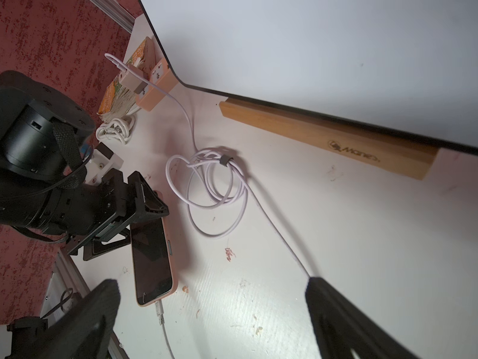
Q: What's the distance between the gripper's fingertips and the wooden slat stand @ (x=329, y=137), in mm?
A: About 144 mm straight-line.
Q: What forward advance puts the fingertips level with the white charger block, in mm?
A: 393 mm forward.
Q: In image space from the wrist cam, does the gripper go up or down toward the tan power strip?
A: In the picture, up.
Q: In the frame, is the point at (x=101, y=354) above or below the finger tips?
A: The point at (x=101, y=354) appears below the finger tips in the frame.
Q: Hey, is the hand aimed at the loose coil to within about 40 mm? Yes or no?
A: No.
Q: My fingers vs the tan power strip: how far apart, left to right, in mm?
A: Looks like 122 mm to the left.
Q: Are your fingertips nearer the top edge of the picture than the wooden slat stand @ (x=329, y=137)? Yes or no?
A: No.
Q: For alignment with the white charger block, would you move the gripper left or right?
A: Left, as far as I can tell.
